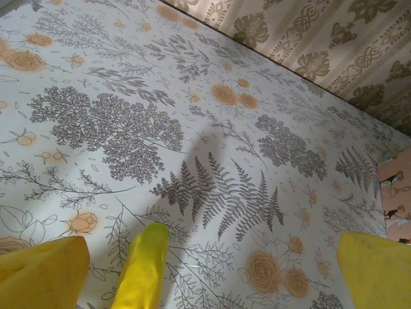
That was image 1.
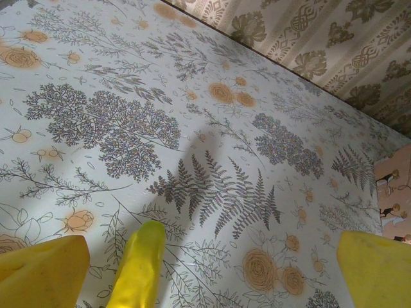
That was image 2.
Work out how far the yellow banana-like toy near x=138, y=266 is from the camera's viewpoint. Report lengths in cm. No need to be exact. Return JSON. {"value_cm": 16}
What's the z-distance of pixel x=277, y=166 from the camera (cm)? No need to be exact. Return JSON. {"value_cm": 34}
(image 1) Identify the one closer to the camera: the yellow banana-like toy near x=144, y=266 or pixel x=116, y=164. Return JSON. {"value": "yellow banana-like toy near x=144, y=266"}
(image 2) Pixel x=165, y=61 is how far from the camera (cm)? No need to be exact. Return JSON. {"value_cm": 35}
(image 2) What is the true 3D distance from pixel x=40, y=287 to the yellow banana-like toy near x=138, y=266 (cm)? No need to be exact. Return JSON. {"value_cm": 9}
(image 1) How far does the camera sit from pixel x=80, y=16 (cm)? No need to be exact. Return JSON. {"value_cm": 33}
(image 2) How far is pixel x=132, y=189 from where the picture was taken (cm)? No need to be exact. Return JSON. {"value_cm": 24}
